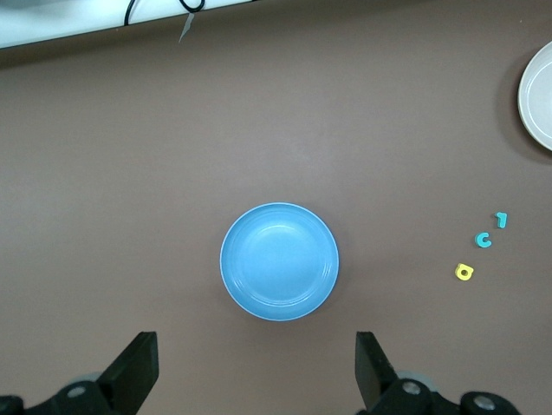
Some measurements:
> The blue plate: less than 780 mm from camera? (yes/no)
Yes
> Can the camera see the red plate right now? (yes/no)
No
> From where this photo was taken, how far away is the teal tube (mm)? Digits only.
Not in frame
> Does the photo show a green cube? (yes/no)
No
